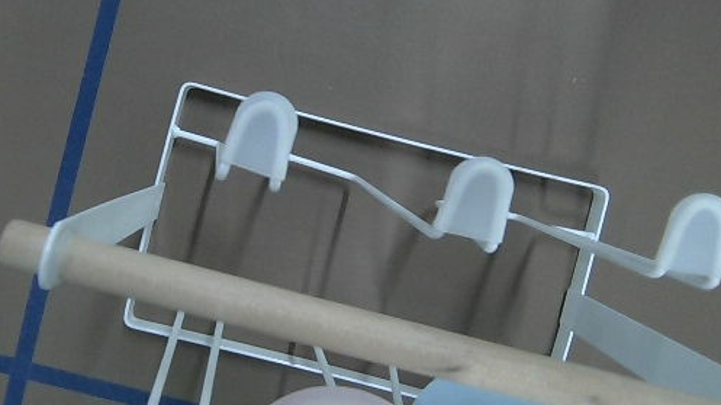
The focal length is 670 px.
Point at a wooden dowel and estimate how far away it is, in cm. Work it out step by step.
Pixel: (290, 315)
Opposite edges: (398, 366), (409, 321)
Span in the image = √((409 − 398)² + (366 − 321)²) = 46 px
Actual span ≈ 1.3 cm
Depth = focal length × actual span / span in the image = 670 × 1.3 / 46 = 18.9 cm
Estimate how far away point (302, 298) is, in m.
0.19
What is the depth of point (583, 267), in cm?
35.3
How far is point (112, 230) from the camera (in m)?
0.25
